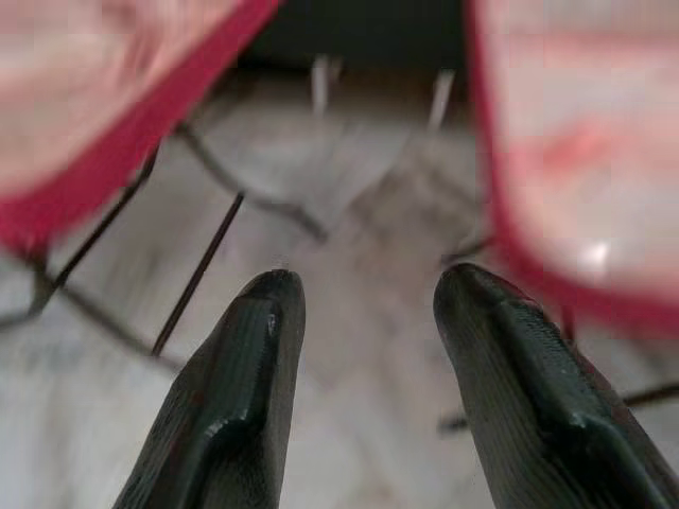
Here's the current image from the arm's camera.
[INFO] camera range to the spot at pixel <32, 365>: 874 millimetres.
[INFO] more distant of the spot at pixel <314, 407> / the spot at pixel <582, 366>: The spot at pixel <314, 407>.
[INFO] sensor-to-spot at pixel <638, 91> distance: 148 millimetres.
